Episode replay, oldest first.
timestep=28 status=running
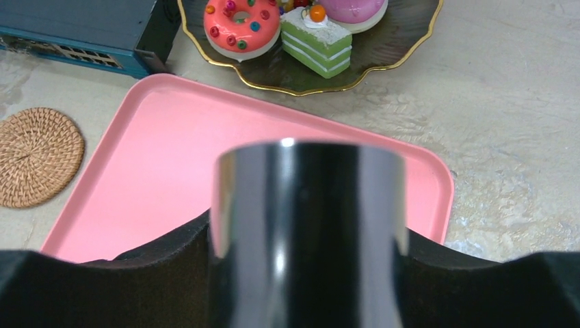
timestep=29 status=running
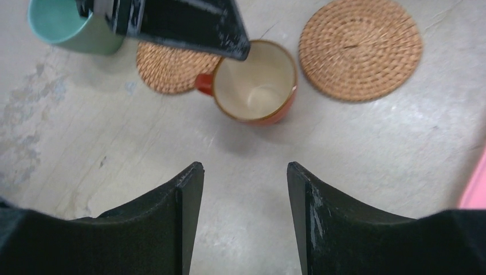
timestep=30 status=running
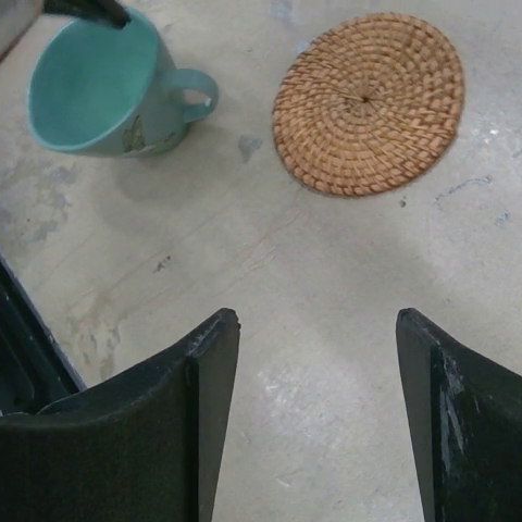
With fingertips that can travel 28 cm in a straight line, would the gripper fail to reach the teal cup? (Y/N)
N
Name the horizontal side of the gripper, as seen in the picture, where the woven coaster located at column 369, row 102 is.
right
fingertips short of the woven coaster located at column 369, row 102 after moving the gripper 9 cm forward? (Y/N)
Y
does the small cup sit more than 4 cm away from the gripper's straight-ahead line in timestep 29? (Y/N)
N
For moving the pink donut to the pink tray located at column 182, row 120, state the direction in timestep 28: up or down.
down
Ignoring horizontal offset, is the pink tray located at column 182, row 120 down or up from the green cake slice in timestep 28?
down
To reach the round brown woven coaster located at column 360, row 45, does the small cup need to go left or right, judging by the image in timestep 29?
right
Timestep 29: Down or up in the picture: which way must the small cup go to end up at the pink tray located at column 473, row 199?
down
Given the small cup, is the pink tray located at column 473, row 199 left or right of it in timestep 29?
right
